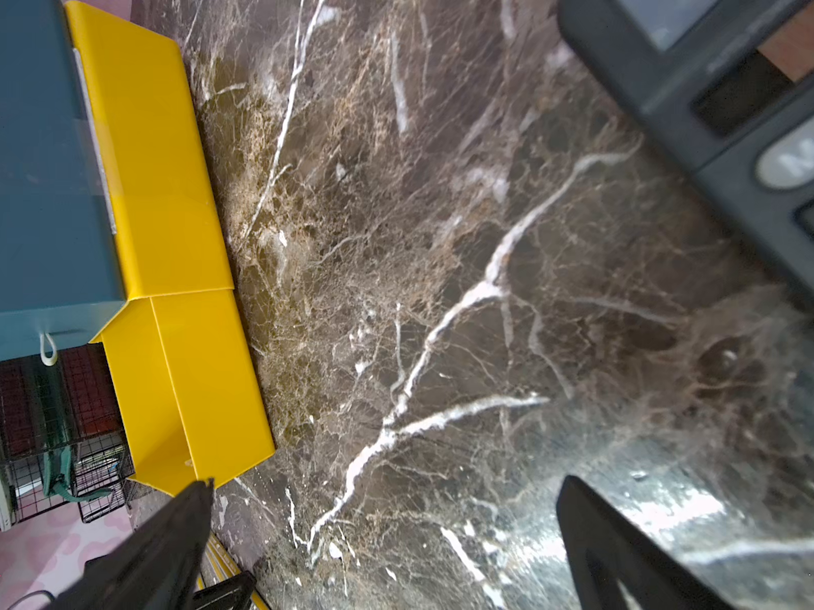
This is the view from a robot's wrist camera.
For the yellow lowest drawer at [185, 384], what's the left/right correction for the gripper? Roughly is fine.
14 centimeters left
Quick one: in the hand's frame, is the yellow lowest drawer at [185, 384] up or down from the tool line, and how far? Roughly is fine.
6 centimeters down
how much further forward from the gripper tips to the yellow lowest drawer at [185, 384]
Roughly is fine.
13 centimeters
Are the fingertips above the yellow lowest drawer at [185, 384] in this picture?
no
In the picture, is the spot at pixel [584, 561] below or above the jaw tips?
below
